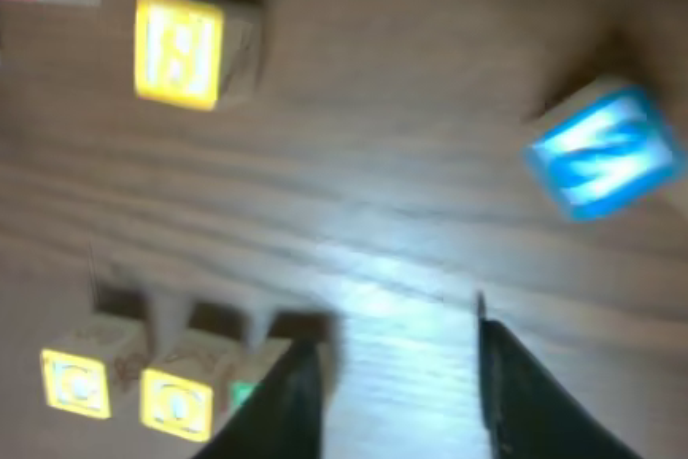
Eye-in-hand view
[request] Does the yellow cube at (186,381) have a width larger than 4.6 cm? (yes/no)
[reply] No.
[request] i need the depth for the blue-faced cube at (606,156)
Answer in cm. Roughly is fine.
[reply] It's roughly 14 cm from the lens.
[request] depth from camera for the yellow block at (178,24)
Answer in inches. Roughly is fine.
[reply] Close to 6 in.
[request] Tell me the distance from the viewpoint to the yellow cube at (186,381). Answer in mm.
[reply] 204 mm.
